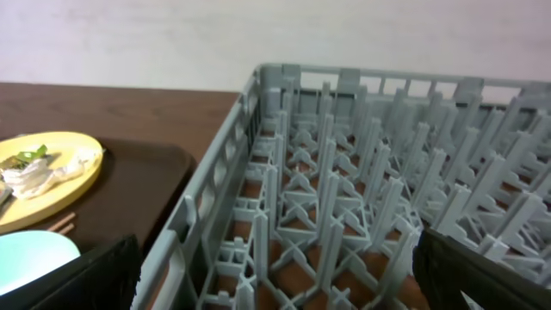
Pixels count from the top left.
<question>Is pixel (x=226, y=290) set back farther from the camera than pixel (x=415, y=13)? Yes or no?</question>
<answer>no</answer>
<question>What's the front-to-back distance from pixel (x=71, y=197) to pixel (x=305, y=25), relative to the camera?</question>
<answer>0.196m</answer>
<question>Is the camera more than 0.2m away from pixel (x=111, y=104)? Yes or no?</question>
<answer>yes</answer>
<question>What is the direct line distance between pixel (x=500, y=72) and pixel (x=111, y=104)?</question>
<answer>0.752m</answer>
